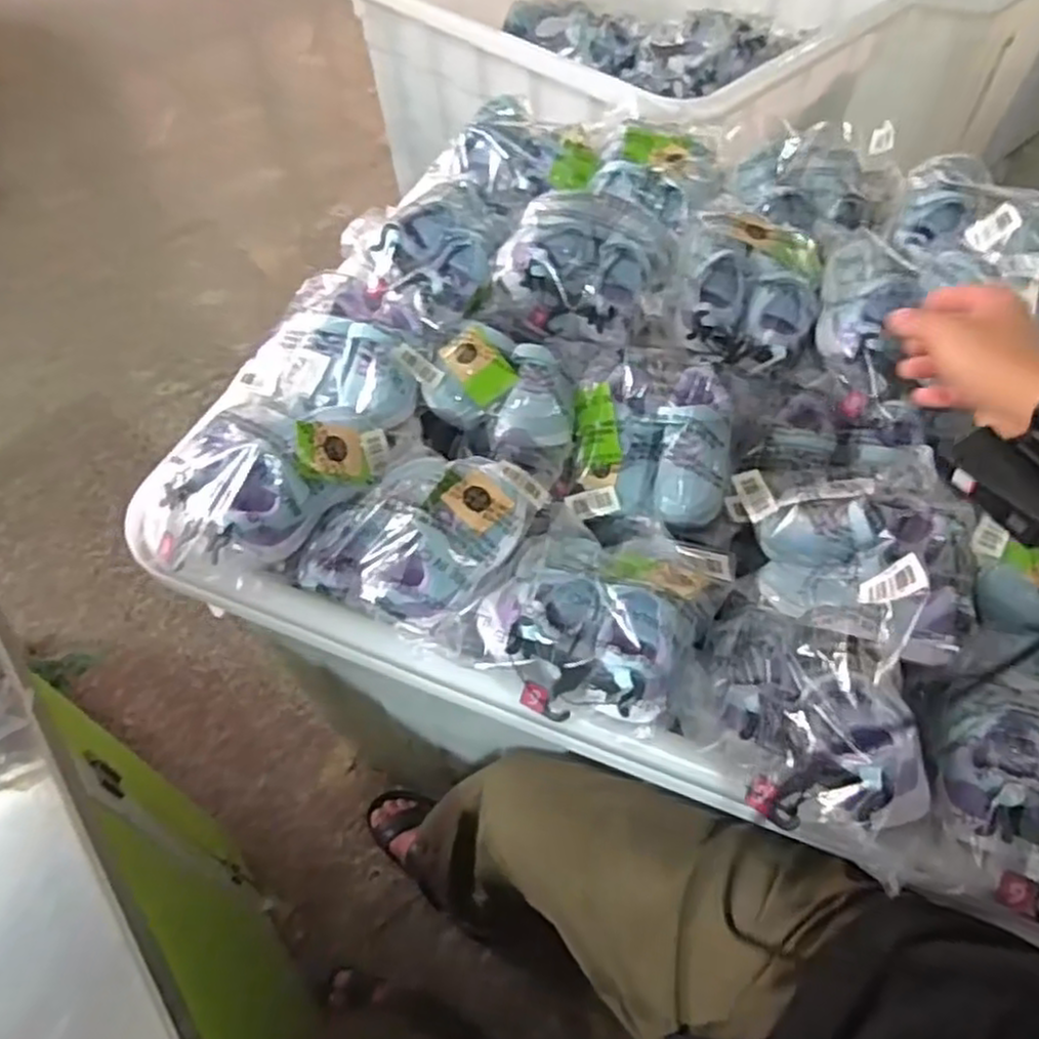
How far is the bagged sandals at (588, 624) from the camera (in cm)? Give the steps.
Edge pixels: (475, 612), (716, 610)
Physical size ≈ 18.9 cm
Size in the image = sqrt((716 - 475)^2 + (612 - 610)^2) = 241 px
Focal length ≈ 750 px
Distance from the camera = focal length * physical size / size in the image = 750 * 18.9 / 241 = 58.8 cm
